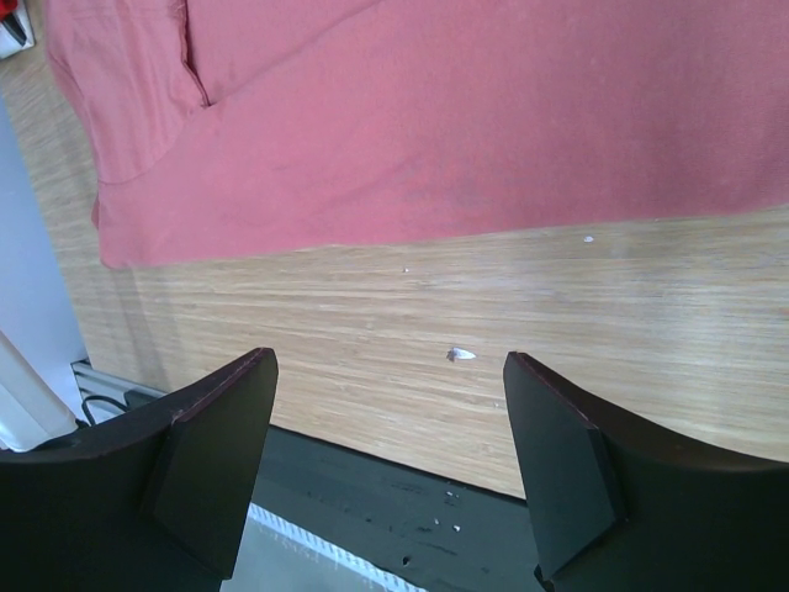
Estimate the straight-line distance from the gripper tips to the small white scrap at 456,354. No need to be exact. 153 millimeters
